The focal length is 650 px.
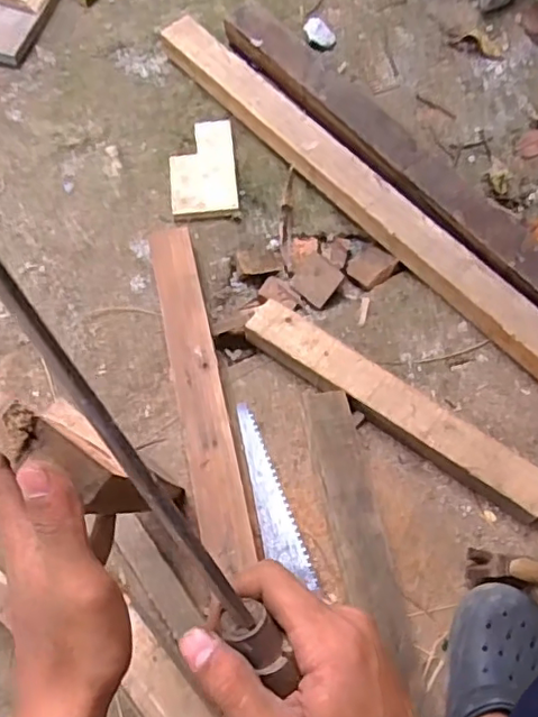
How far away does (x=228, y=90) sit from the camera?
1120 mm

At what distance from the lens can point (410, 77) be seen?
1.168 metres

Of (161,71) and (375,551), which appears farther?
(161,71)

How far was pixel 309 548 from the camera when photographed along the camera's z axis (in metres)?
0.808

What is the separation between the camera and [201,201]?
1044 millimetres

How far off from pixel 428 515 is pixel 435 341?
0.256m

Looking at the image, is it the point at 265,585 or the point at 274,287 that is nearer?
the point at 265,585

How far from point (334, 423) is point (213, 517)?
196mm

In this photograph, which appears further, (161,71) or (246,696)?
(161,71)

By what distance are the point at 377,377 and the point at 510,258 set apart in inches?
10.21

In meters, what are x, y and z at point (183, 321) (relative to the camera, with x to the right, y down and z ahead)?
(-0.116, -0.045, 0.912)

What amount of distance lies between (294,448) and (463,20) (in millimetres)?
797

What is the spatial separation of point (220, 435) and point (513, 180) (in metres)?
0.631

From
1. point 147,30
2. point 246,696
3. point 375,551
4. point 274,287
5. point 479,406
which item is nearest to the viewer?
point 246,696

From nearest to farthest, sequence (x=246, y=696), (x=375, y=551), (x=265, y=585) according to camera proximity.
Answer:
(x=246, y=696) < (x=265, y=585) < (x=375, y=551)

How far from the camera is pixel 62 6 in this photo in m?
1.225

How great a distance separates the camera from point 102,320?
95.8 centimetres

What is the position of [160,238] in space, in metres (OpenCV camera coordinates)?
(-0.156, -0.164, 0.980)

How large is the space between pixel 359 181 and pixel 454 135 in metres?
0.215

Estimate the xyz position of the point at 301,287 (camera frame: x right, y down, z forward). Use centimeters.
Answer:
(4.8, -9.7, 100.1)

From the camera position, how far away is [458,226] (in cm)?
98.6

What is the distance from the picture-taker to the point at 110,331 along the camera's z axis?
95.1 centimetres

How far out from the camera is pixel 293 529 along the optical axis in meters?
0.793
